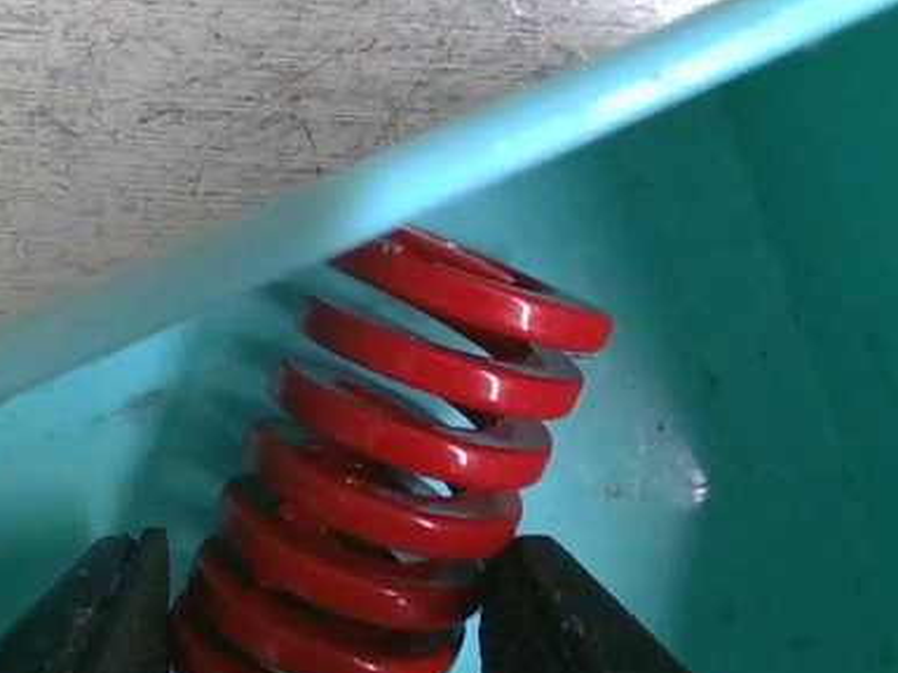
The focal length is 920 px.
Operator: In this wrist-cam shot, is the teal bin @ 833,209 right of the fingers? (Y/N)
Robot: Y
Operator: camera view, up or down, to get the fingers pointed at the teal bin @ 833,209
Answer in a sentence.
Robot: As shown by the wrist cam, the gripper reaches the teal bin @ 833,209 in aim by moving up.
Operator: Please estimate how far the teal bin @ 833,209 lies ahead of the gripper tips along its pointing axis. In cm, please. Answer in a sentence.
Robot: The approach depth from the fingertips to the teal bin @ 833,209 is about 1.8 cm.
